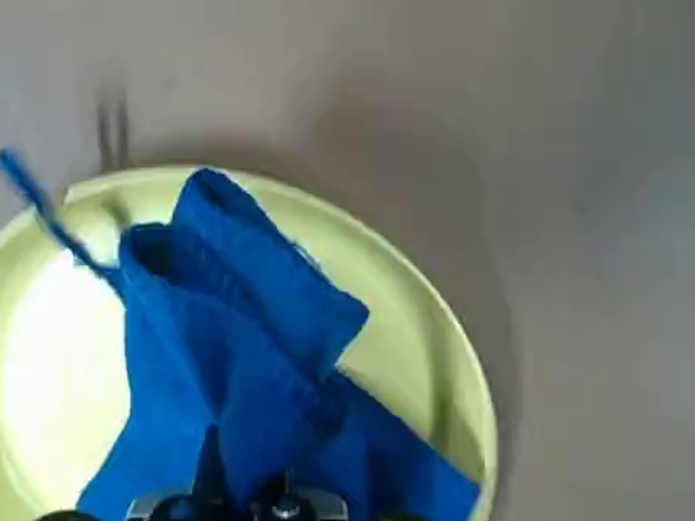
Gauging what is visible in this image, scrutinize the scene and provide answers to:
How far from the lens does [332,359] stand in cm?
13.3

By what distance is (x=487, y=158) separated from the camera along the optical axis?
0.631ft

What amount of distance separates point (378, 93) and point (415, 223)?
42mm

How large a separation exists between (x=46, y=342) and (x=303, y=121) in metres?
0.116

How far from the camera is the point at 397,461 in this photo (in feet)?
0.611

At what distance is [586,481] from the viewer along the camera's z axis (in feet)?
0.748

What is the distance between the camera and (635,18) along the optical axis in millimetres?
179

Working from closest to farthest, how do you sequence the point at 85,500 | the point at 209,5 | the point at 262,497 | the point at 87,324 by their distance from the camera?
the point at 262,497 < the point at 85,500 < the point at 209,5 < the point at 87,324

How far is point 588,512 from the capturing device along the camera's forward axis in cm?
23.2

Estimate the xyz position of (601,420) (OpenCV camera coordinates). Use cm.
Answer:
(8.4, 5.3, 22.0)

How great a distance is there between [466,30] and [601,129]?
0.049 metres

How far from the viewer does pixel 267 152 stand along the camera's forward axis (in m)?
0.192

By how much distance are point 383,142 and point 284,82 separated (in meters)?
0.035

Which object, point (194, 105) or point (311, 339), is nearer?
point (311, 339)

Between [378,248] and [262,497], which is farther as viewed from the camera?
[378,248]

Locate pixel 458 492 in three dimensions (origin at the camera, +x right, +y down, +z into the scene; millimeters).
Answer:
(32, 68, 192)

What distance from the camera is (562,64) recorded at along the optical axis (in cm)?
18.3

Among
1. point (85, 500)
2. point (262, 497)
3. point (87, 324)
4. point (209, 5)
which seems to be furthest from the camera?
point (87, 324)

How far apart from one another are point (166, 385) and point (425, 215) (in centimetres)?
9.9

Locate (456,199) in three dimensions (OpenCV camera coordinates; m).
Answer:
(0.033, -0.019, 0.196)

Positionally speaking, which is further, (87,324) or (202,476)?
(87,324)

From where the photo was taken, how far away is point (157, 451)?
139 mm

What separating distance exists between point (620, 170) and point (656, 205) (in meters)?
0.016
